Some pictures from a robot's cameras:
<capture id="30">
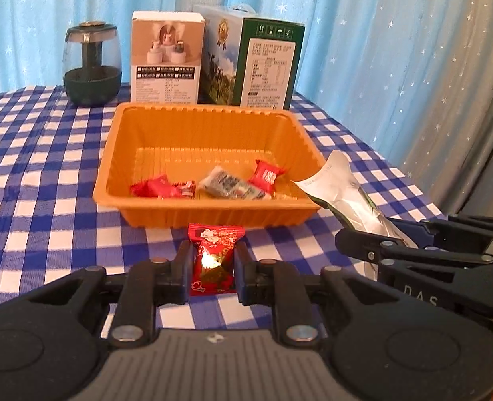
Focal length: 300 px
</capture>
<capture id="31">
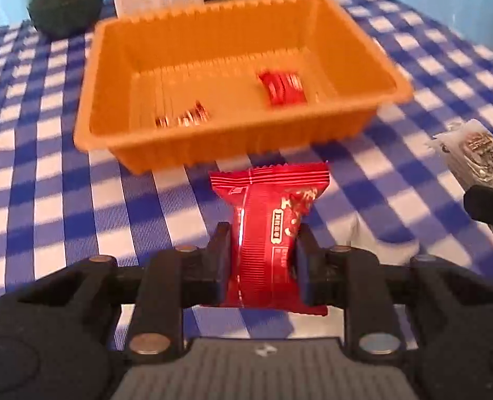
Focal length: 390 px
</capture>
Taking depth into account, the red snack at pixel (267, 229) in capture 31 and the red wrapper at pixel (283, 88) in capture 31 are 9.8 in apart.
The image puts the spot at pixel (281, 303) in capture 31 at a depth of 5.7 in.
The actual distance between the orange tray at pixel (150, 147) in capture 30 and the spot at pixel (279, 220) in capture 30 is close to 8.8 in.
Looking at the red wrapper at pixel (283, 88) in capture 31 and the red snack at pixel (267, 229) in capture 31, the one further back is the red wrapper.
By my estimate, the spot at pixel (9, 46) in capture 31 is 20.6 in from the camera.
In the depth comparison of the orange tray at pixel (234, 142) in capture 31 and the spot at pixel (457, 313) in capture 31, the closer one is the spot at pixel (457, 313) in capture 31.
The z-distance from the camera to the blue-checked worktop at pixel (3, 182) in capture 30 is 12.2 in.
